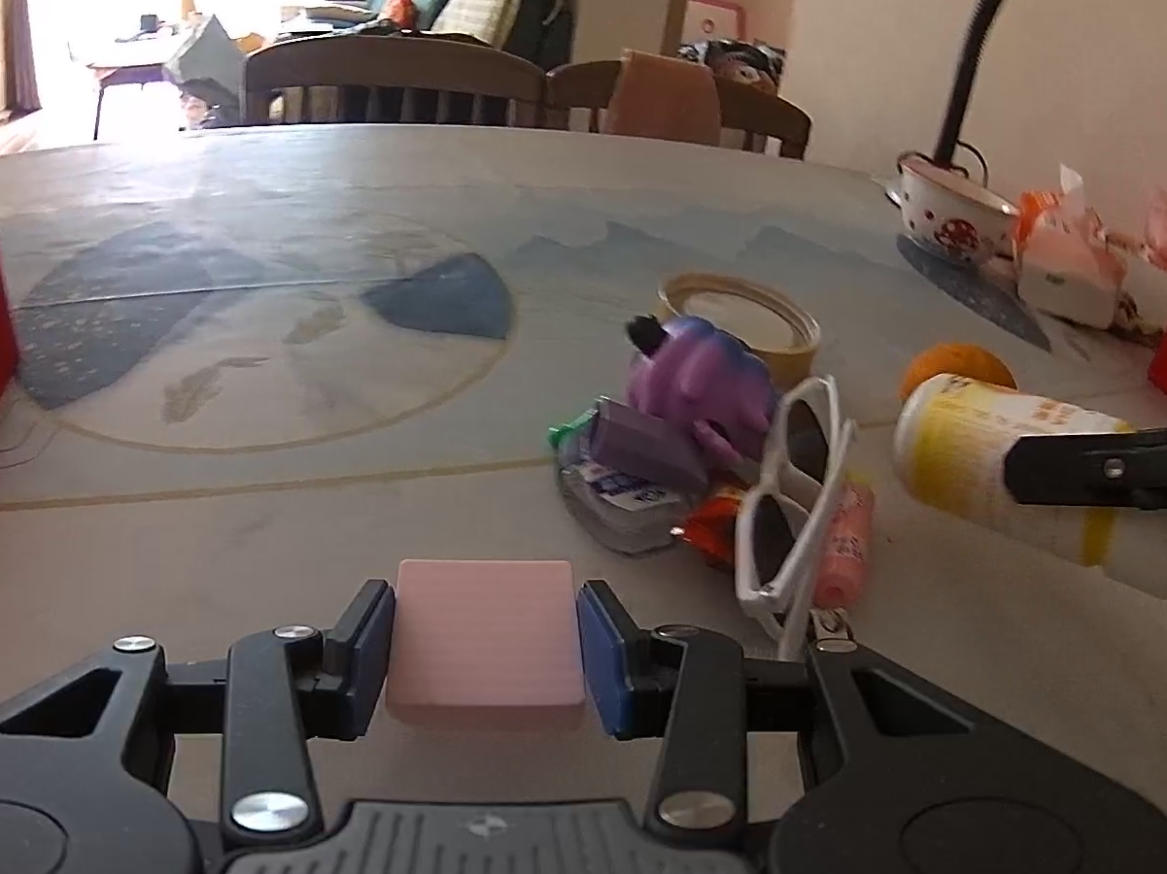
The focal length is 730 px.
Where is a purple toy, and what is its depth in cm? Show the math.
Location: (695, 375)
Opposite edges: (628, 330), (766, 434)
Apparent size = sqrt((766 - 628)^2 + (434 - 330)^2) = 173 px
Real size: about 5.7 cm
Distance = focal length * real size / apparent size = 730 * 5.7 / 173 = 24.1 cm
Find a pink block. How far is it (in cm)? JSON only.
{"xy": [484, 647], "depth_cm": 14.3}
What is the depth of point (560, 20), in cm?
190.3
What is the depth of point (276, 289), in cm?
33.0
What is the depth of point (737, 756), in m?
0.07
